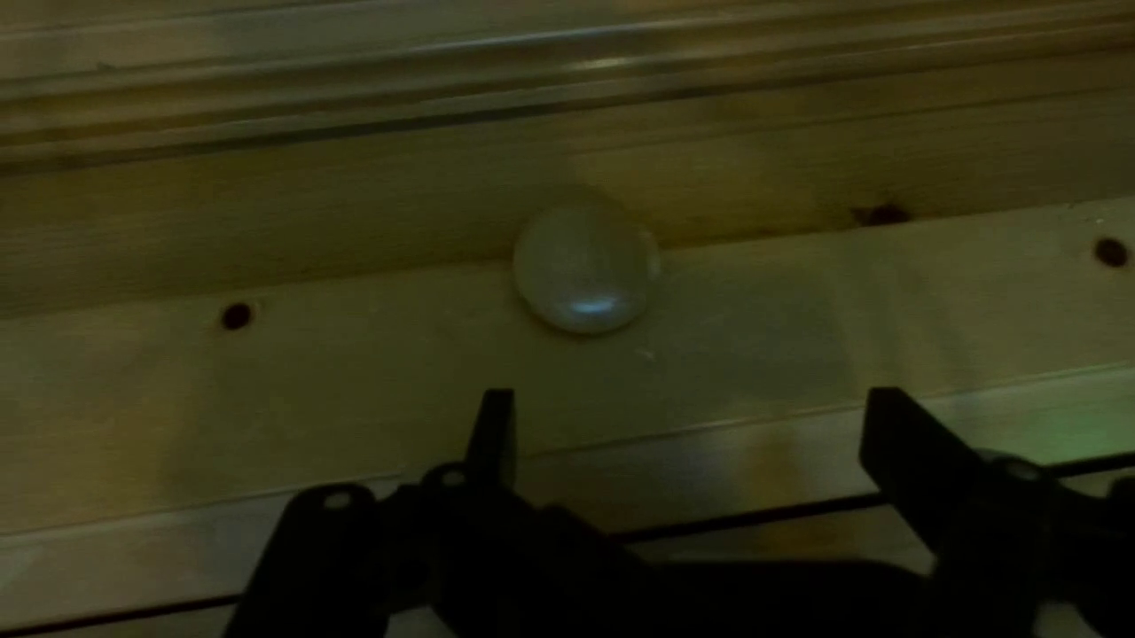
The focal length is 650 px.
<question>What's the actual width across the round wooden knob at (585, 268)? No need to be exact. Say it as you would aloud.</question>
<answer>two inches</answer>
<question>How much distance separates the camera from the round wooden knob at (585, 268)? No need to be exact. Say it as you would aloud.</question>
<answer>eight inches</answer>
